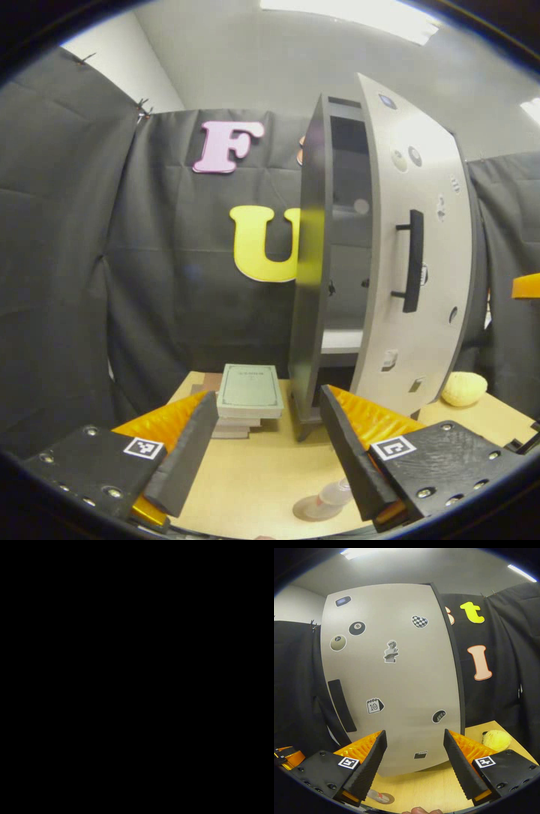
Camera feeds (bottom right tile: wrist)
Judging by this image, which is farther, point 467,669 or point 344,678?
point 467,669

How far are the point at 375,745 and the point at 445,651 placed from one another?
302mm

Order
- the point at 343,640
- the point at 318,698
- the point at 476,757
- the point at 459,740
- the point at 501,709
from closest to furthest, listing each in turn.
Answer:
the point at 476,757 < the point at 459,740 < the point at 343,640 < the point at 318,698 < the point at 501,709

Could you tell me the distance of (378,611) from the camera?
250 millimetres

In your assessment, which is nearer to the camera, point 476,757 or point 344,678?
point 476,757

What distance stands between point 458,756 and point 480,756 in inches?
0.85

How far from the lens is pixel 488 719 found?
77.3cm

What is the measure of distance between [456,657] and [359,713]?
312 mm

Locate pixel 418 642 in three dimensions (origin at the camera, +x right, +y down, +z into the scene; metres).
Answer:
(0.027, -0.112, 0.286)

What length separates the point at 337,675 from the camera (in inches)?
9.13

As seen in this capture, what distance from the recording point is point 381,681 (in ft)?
0.869

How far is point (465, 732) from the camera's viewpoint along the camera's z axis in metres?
0.689

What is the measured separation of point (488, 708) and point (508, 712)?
8.50 inches

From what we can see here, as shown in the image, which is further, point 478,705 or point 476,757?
point 478,705

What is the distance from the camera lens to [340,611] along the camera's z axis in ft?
0.723

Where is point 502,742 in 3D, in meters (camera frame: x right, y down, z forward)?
(0.479, 0.354, 0.367)

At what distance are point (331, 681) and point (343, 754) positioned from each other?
0.196 m

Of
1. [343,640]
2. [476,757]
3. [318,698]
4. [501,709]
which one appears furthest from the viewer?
[501,709]

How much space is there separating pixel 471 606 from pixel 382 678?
3.758ft

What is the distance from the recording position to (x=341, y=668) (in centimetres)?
23.5

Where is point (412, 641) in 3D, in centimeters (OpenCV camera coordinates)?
(1.3, -11.3, 28.2)

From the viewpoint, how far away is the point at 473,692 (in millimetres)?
786

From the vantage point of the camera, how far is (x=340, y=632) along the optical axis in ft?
0.745
